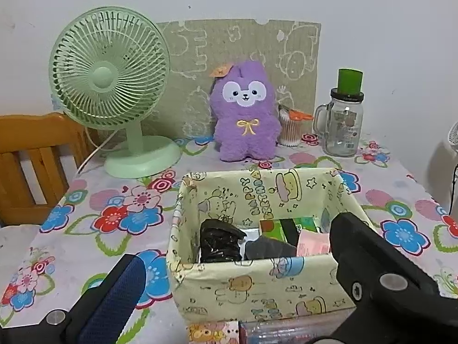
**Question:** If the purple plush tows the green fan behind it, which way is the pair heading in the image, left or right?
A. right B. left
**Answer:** A

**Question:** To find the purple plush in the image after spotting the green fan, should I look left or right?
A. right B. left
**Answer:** A

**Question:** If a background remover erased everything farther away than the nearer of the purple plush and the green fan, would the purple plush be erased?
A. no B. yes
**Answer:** B

